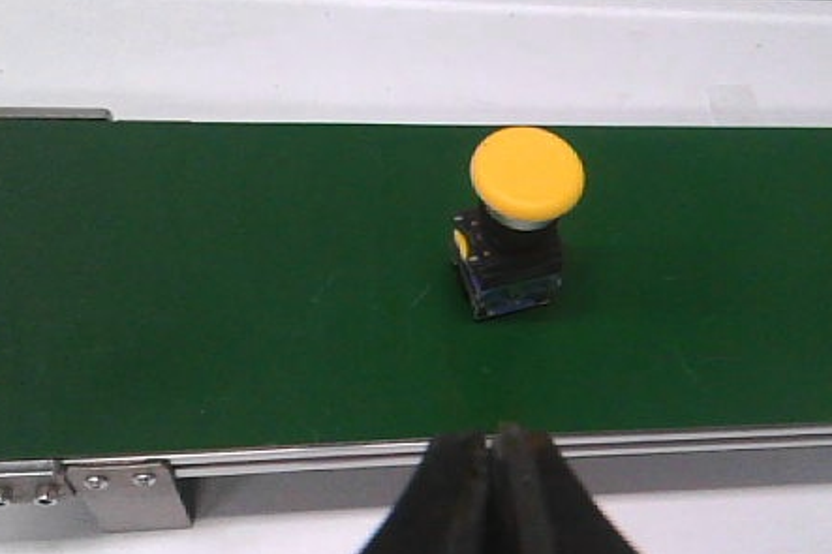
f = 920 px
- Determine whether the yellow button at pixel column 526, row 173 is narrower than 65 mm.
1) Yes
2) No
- 1
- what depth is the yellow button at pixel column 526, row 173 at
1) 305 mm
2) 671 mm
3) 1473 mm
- 1
